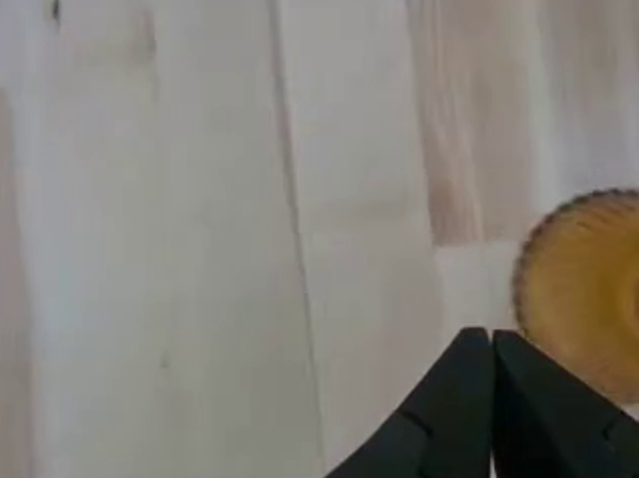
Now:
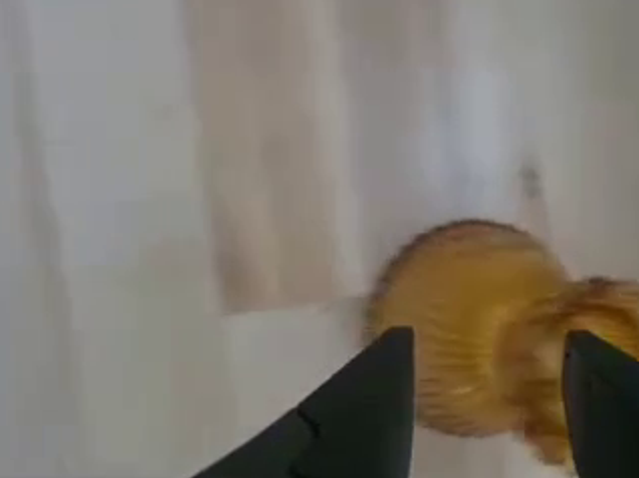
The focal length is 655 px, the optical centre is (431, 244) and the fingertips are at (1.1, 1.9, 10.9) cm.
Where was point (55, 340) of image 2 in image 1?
[292, 266]
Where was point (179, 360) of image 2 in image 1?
[393, 286]
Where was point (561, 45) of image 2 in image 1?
out of view
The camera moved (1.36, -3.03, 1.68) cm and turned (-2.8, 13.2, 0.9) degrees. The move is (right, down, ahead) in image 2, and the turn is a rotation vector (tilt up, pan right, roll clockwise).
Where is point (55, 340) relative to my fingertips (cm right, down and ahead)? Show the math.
Same point in image 1: (292, 266)
Lens distortion: small
Corrected for the turn = (292, 266) rotated by (2.8, -13.2, -0.9) degrees = (123, 238)
Shift in y = 238 - 340 = -102 px
Pixels from centre = 238 - 244 = -6 px
Depth = (focal length · move down - pixels from centre · move ahead) / shift = (655 · (-3.03) - (-6) · 1.68) / (-102) = (-1984.65 - (-10.08)) / (-102) = -1974.57 / (-102) = 19.4 cm
Right of the camera = (x - centre x) · depth / focal length = (55 - 431) · 19.4 / 655 = -11.1 cm
Down from the camera = (y - centre y) · depth / focal length = (340 - 244) · 19.4 / 655 = 2.8 cm
Offset = (right, down, depth) - fingertips = (-11.1, 2.8, 19.4) - (1.1, 1.9, 10.9) = (-12.2, 0.9, 8.5) cm
Is that point where the fingertips would close? no
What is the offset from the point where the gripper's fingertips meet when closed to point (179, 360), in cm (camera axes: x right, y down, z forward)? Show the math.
Same point in image 1: (393, 286)
Lens distortion: small
Corrected for the turn = (393, 286) rotated by (2.8, -13.2, -0.9) degrees = (237, 257)
Shift in y = 257 - 360 = -103 px
Pixels from centre = 257 - 244 = 13 px
Depth = (focal length · move down - pixels from centre · move ahead) / shift = (655 · (-3.03) - 13 · 1.68) / (-103) = (-1984.65 - 21.84) / (-103) = -2006.49 / (-103) = 19.5 cm
Right of the camera = (x - centre x) · depth / focal length = (179 - 431) · 19.5 / 655 = -7.5 cm
Down from the camera = (y - centre y) · depth / focal length = (360 - 244) · 19.5 / 655 = 3.5 cm
Offset = (right, down, depth) - fingertips = (-7.5, 3.5, 19.5) - (1.1, 1.9, 10.9) = (-8.6, 1.6, 8.6) cm
Is that point where the fingertips would close? no
